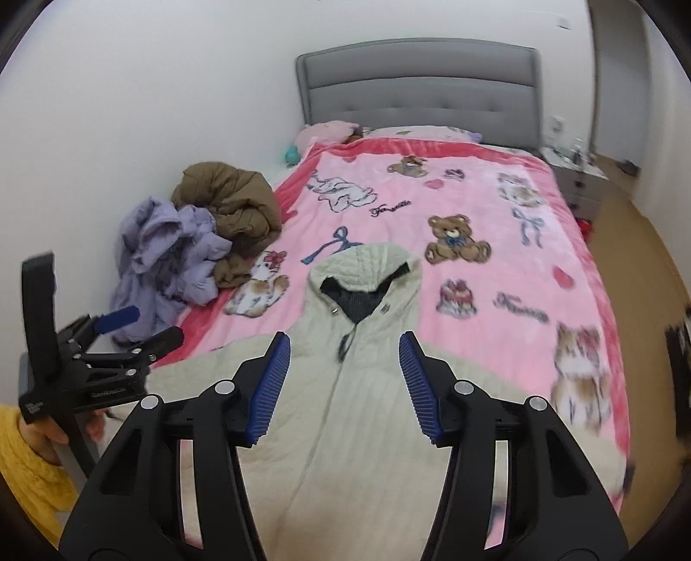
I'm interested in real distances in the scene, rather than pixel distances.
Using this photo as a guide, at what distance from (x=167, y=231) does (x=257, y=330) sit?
36.8 cm

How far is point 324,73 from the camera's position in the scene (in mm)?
1367

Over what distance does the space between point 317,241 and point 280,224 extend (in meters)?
0.132

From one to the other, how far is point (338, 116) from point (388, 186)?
2.882 feet

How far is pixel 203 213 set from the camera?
0.746 m

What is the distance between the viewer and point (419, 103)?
1280 millimetres

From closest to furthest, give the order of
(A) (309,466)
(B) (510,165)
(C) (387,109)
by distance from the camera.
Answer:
(A) (309,466) → (B) (510,165) → (C) (387,109)

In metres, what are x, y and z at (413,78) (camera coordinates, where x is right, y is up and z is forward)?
(0.414, 1.152, 1.216)

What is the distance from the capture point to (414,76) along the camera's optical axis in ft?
3.953

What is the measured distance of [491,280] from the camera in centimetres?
58.2

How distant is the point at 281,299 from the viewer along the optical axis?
66.5 cm

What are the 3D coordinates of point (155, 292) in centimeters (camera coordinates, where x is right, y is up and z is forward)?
(-55.1, -5.7, 63.8)

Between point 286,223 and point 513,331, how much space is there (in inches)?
30.32

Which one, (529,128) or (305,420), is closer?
(305,420)

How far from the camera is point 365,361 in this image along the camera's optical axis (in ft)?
1.522

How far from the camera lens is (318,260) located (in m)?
0.743

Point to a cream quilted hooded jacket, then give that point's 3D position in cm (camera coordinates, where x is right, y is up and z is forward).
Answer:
(346, 430), at (0.6, -25.3, 37.3)

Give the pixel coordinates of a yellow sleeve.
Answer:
[26, 466]

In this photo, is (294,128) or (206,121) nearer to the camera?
(206,121)
